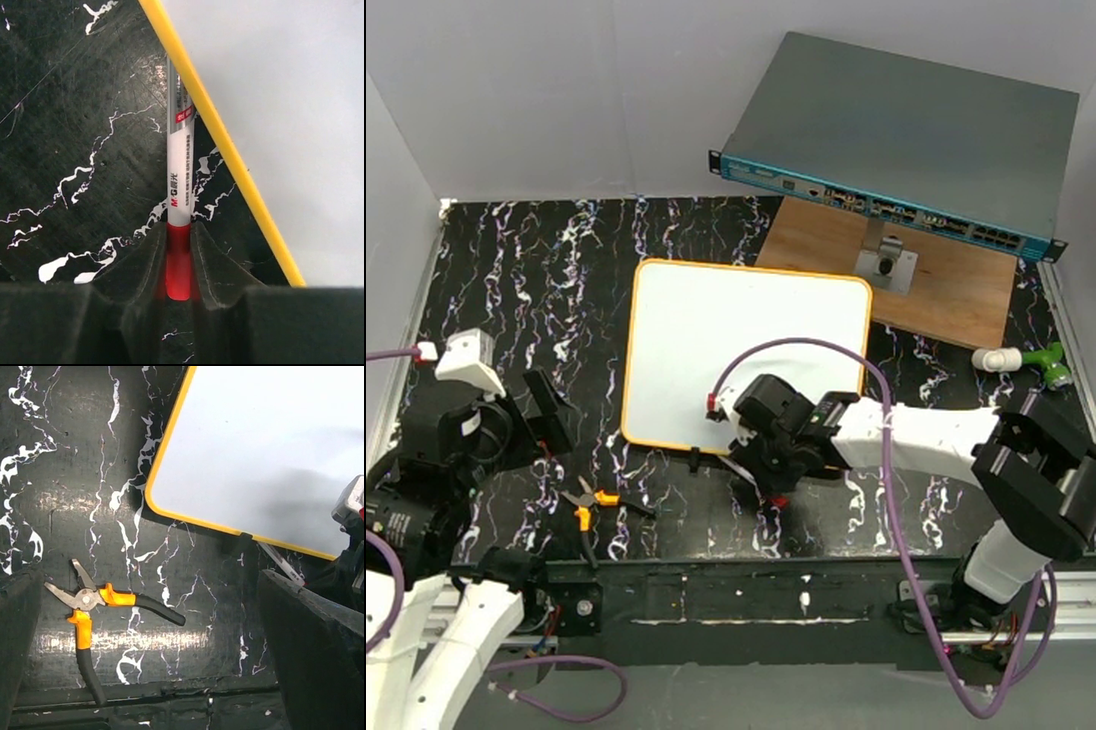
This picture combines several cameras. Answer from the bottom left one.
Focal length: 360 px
Counting only the direction the gripper points, the board at pixel column 341, row 421 is ahead of the jaw tips by 22.1cm.
To line the gripper up with the board at pixel column 341, row 421, it needs to move 18.2cm right.
